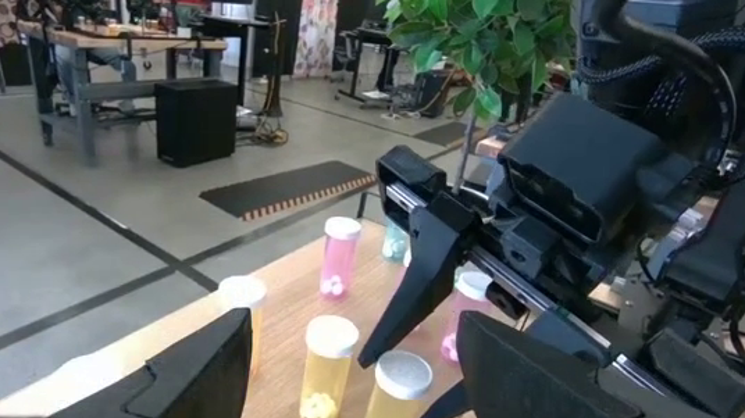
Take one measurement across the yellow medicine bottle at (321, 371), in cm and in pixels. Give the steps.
Real size ≈ 2.2 cm
Endpoints: (304, 367), (346, 378)
Apparent size = √((346 - 304)² + (378 - 367)²) = 43 px
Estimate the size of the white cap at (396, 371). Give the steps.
Real size ≈ 2.6 cm
Endpoints: (377, 362), (428, 388)
Apparent size = √((428 - 377)² + (388 - 362)²) = 57 px
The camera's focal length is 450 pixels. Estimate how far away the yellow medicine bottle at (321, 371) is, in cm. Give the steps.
Depth = focal length · real size / apparent size = 450 · 2.2 / 43 = 23.0 cm
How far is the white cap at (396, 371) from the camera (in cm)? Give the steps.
Depth = focal length · real size / apparent size = 450 · 2.6 / 57 = 20.5 cm
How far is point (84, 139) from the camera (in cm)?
311.1
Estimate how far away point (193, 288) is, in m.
2.043
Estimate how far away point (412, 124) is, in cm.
531.9
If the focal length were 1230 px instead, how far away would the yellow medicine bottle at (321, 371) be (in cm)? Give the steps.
Depth = focal length · real size / apparent size = 1230 · 2.2 / 43 = 62.9 cm
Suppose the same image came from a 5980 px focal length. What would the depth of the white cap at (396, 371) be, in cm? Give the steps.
Depth = focal length · real size / apparent size = 5980 · 2.6 / 57 = 272.8 cm
